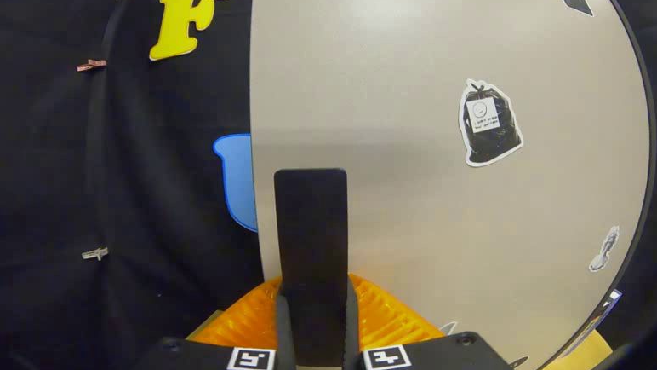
1. Looking at this photo, what's the depth of point (335, 336)? Use centimetres. No need to be exact.
~11 centimeters
2. What distance separates point (295, 193) from the camera? Use centimetres. No need to be exact.
~11 centimeters
3. Looking at this photo, what's the depth of point (321, 49)? Use centimetres. No need to be exact.
~14 centimeters
4. Of the two, point (133, 1) and point (486, 242), which is closest to the camera?
Point (486, 242)
5. Measure how much further back point (162, 287) is relative to point (413, 188). Use centimetres. No need to be exact.
~27 centimeters
6. How far do you reckon point (486, 242) is from point (295, 193)? Use centimetres. No need to be exact.
~13 centimeters
7. Find the real distance, not the image one, between point (321, 49) and point (162, 287). Use centimetres. No need to be exact.
~53 centimeters
